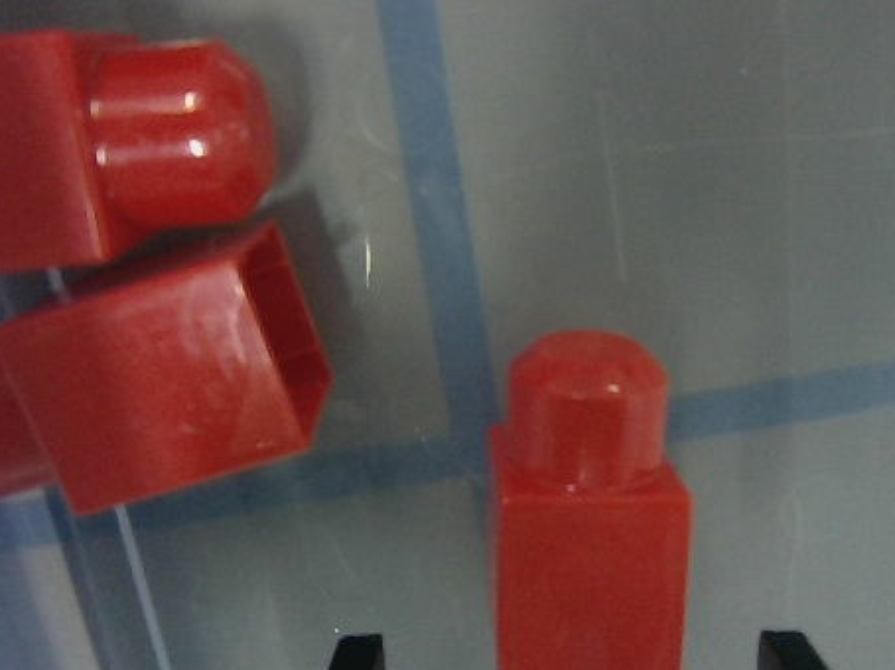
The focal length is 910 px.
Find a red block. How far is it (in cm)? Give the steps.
Pixel: (592, 505)
Edge pixels: (493, 518), (688, 514)
Span in pixels = √((688 - 493)² + (518 - 514)²) = 195 px
Physical span ≈ 3.0 cm
Depth = focal length × physical span / span in pixels = 910 × 3.0 / 195 = 14.0 cm
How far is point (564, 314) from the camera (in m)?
0.17
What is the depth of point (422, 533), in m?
0.18
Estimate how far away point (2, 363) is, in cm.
12.9
